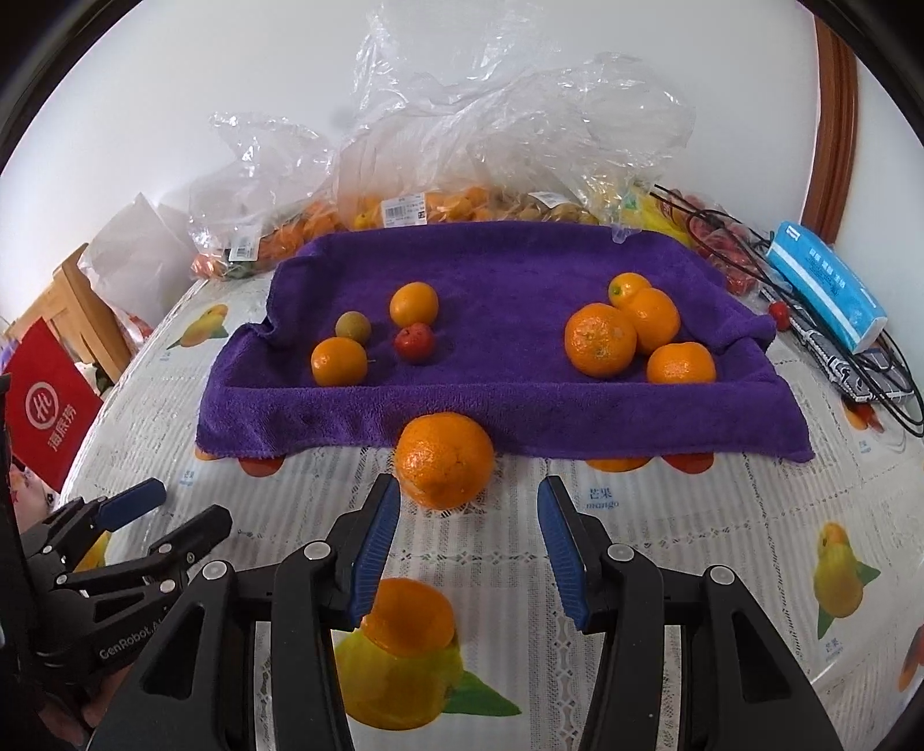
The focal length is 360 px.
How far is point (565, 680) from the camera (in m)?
0.101
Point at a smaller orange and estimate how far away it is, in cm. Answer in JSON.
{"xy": [410, 616], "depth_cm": 10.5}
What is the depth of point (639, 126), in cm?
21.5
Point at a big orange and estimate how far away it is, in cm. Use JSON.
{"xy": [445, 460], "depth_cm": 13.7}
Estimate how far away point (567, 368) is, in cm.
20.8
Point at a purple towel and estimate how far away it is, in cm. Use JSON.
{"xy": [509, 399], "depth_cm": 15.5}
